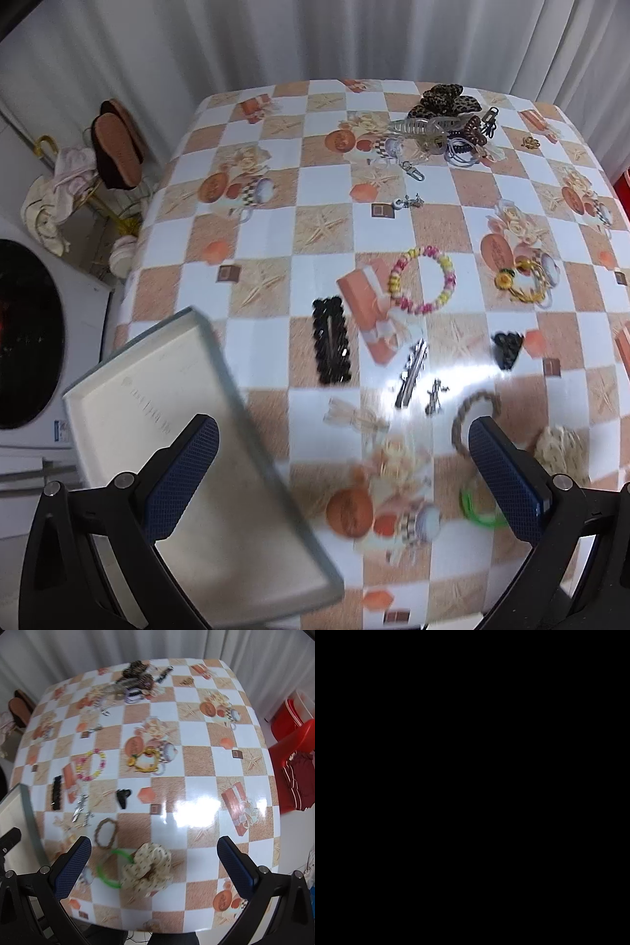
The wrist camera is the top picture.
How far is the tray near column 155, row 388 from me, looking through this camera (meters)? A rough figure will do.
around 0.26 m
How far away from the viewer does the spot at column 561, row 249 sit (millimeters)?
around 267 mm
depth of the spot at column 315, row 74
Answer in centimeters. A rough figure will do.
around 57 cm
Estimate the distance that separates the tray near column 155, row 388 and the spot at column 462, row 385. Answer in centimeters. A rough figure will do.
around 29 cm
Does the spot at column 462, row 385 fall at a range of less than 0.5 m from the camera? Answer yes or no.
yes
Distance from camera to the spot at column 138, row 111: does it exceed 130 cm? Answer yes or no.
no
